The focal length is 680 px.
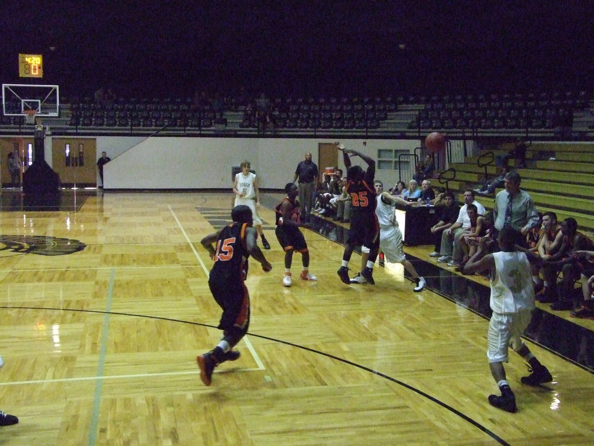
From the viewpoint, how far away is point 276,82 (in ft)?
95.6

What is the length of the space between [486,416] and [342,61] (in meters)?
24.4

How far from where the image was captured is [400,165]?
23.6 metres

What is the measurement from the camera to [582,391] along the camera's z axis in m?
5.63

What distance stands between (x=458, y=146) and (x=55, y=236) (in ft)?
39.9

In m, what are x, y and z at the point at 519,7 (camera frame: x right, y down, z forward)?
(6.90, -6.66, 21.19)

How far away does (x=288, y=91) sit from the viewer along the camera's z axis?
95.6ft

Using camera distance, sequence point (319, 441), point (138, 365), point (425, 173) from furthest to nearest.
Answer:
1. point (425, 173)
2. point (138, 365)
3. point (319, 441)

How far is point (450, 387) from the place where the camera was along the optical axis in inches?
225

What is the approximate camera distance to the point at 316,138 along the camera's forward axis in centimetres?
2639

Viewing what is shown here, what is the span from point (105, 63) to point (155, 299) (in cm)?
2312

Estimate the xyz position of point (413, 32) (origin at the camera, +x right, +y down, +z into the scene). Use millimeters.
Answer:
(4369, -7164, 25766)

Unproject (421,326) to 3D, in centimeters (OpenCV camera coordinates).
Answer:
(140, 115, 764)

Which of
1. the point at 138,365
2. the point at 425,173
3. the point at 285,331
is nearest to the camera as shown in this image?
the point at 138,365

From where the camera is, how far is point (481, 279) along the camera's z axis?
10.2m

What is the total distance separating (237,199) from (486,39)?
15559 mm

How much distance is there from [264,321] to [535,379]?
3150 mm

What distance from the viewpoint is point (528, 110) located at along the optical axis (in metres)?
21.6

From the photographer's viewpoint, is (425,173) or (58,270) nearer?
(58,270)

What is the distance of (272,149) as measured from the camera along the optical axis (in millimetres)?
27406

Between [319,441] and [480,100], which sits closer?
[319,441]

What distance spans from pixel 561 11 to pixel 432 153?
20.5 ft
